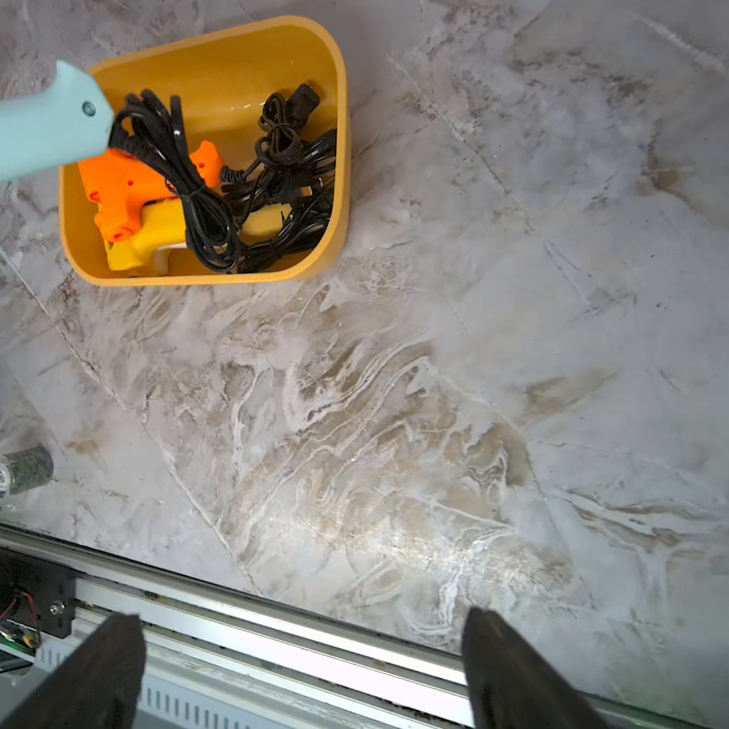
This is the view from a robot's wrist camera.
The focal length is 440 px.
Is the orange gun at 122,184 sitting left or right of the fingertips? Left.
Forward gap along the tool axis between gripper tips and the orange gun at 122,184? 29.5cm.
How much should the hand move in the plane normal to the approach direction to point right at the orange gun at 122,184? 14.2cm to the left, 6.8cm up.
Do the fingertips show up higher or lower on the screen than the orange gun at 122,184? Lower.
